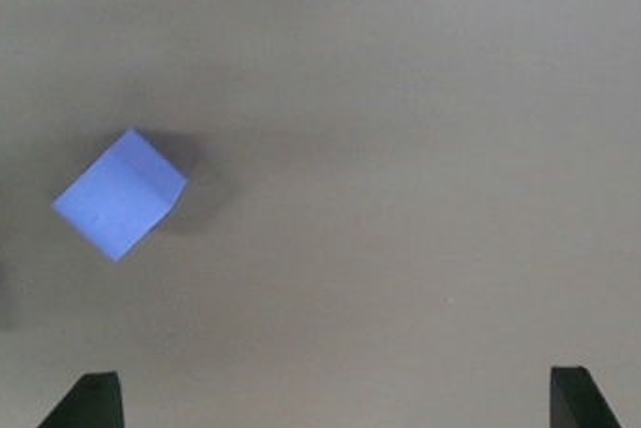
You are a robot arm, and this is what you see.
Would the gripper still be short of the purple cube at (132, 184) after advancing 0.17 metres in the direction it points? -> Yes.
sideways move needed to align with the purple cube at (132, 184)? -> Left: 0.163 metres.
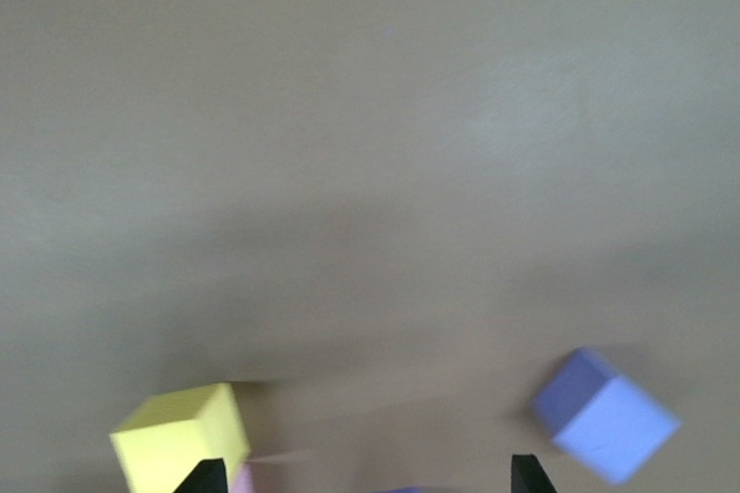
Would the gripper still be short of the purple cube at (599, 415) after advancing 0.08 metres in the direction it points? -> Yes.
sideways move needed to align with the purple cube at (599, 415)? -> Right: 0.146 metres.
